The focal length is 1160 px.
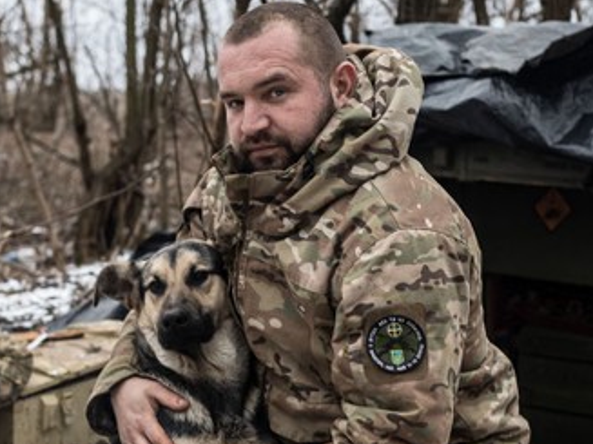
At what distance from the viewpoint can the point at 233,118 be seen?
113 inches

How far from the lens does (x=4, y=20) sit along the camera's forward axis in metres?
10.9

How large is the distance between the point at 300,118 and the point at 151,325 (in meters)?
0.67

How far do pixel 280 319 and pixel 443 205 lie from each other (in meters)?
0.49

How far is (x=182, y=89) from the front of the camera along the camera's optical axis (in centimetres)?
1011

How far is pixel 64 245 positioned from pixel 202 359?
7.62m

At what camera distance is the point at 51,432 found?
18.2ft

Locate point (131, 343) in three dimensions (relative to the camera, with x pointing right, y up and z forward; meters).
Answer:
(-0.44, -0.32, 3.06)

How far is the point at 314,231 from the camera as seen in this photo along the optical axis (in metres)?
2.75

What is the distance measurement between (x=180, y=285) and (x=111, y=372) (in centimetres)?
34

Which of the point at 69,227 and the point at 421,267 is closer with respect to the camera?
the point at 421,267

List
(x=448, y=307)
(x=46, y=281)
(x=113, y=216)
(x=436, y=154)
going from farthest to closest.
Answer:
(x=113, y=216) > (x=46, y=281) > (x=436, y=154) > (x=448, y=307)

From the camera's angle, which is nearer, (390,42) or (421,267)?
(421,267)

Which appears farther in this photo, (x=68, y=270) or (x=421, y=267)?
(x=68, y=270)

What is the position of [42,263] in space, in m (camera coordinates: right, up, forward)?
(-2.16, -0.36, 9.87)

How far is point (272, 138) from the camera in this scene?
110 inches

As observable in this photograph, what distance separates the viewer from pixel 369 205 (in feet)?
8.85

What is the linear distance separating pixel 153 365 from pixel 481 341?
837 millimetres

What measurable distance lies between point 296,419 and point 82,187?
8.14 metres

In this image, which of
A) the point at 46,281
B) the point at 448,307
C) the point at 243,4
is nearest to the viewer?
the point at 448,307

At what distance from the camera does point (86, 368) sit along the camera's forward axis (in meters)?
5.62

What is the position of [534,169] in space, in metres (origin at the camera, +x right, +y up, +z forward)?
(1.10, 0.24, 5.45)

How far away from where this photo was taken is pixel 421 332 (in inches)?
100
